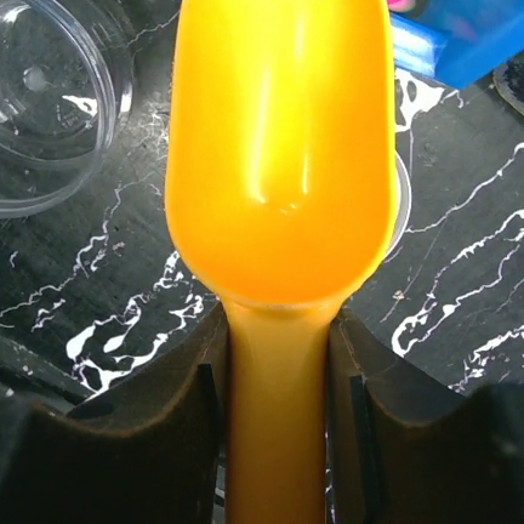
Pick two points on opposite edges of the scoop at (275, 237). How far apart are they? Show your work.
Real size ≈ 5.0 cm
Opposite edges: (172, 237), (388, 237)
Size in the image = 388 − 172 = 216 px
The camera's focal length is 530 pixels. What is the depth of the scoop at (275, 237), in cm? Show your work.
Depth = focal length × real size ÷ size in the image = 530 × 5.0 ÷ 216 = 12.3 cm
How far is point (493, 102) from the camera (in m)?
0.25
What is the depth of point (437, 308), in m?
0.30
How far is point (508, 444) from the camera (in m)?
0.04
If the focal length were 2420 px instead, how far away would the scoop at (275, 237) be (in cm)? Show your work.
Depth = focal length × real size ÷ size in the image = 2420 × 5.0 ÷ 216 = 56.0 cm
